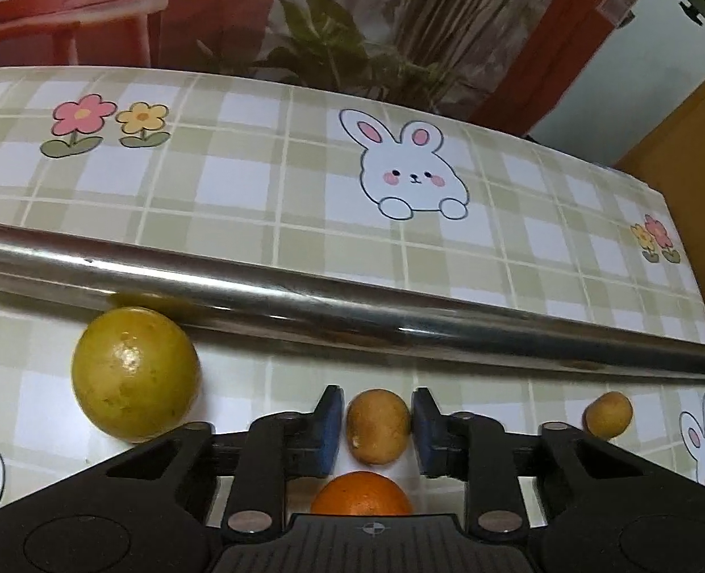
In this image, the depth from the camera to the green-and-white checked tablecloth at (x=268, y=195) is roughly 20.1 centimetres.
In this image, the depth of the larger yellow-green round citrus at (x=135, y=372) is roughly 11.3 centimetres.
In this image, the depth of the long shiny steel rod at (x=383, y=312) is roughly 16.3 centimetres.
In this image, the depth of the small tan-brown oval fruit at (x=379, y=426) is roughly 14.0 centimetres.
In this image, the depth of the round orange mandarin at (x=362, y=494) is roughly 13.0 centimetres.
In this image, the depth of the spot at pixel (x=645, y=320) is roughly 25.1 centimetres.
